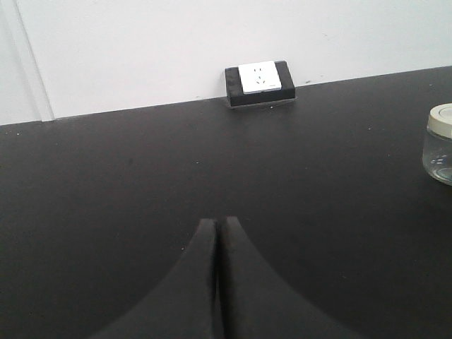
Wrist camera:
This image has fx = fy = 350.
What side-to-side motion aligns the claw with the cream-white lid @ (440, 119)? (Unit: cm) Round it. Number only. Positive means left.
-25
What depth does the camera see the cream-white lid @ (440, 119) at? (Unit: cm) Round it. Number only.
39
